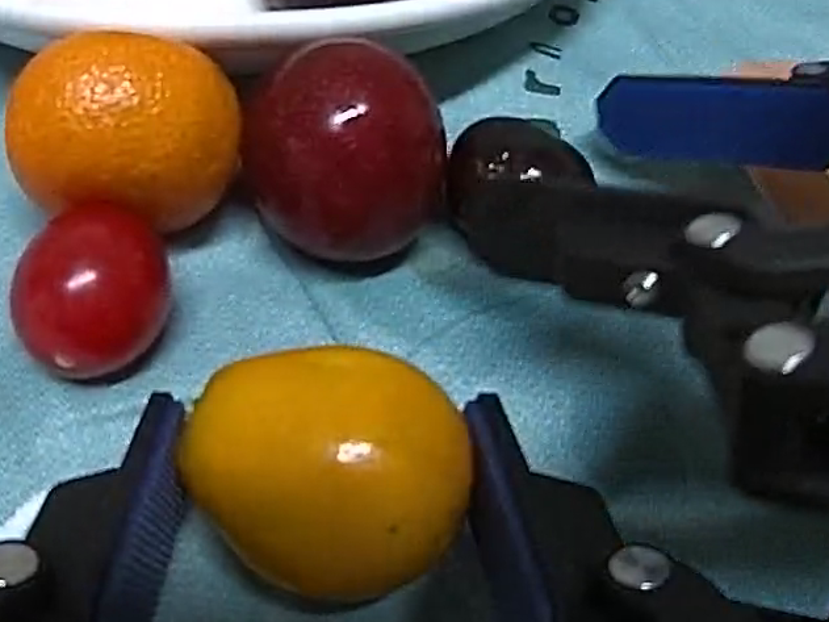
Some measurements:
Considering only the image's vertical axis, to reach the orange at (112, 117), which way does the dark red fruit at (91, 278) need to move?
up
Which way must the dark red fruit at (91, 278) move to be centred horizontally in the photo, right or left?
right
Is the orange at (112, 117) thinner than 0.6 in in width?
nope
Is the dark red fruit at (91, 278) skinnier than 2 in?
yep
Camera stays still; the orange at (112, 117) moves. Right or left to be horizontally centred?
right
